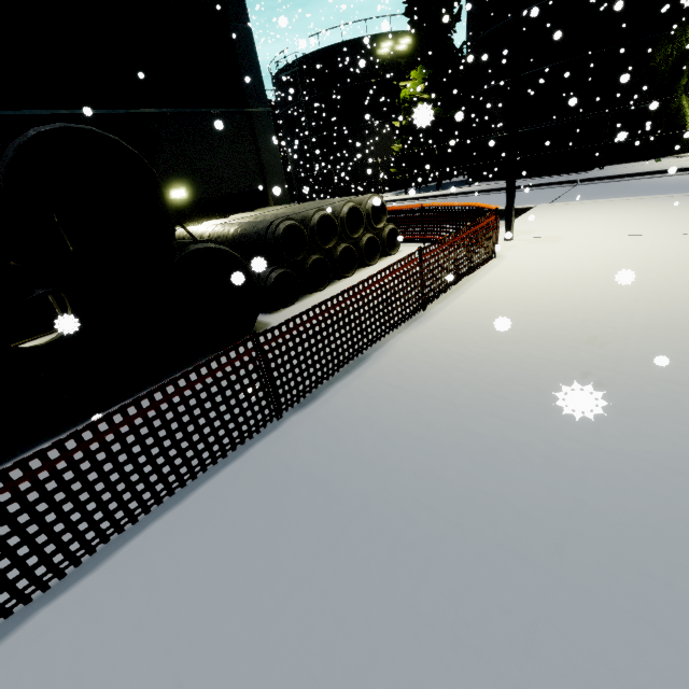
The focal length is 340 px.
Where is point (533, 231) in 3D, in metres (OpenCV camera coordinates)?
(5.32, -3.17, 9.70)

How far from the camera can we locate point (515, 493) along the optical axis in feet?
8.61

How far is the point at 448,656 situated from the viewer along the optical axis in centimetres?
184

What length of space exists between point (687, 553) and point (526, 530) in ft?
2.82

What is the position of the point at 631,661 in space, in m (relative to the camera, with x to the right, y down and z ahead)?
(1.42, 1.56, 1.70)

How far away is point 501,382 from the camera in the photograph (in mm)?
3854

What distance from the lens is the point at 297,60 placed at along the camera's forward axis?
29109mm

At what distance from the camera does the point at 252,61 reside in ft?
40.0

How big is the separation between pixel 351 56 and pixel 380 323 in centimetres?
3435

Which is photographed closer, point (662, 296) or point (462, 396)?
point (462, 396)

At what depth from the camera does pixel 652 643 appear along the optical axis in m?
1.75

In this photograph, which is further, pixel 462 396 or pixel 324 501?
pixel 462 396

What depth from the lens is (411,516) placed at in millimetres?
2602

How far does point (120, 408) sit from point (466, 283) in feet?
20.3

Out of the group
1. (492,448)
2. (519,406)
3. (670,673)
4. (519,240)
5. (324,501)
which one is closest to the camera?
(670,673)

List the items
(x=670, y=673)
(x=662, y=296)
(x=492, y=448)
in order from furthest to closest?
1. (x=662, y=296)
2. (x=492, y=448)
3. (x=670, y=673)

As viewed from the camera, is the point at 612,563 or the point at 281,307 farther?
the point at 281,307

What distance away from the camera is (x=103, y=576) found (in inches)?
102

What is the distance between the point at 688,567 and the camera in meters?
2.00

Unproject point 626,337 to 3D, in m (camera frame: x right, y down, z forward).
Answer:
(3.44, -0.09, 4.21)

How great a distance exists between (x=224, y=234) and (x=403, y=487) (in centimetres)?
786

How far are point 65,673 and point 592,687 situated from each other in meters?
2.93

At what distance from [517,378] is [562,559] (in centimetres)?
204
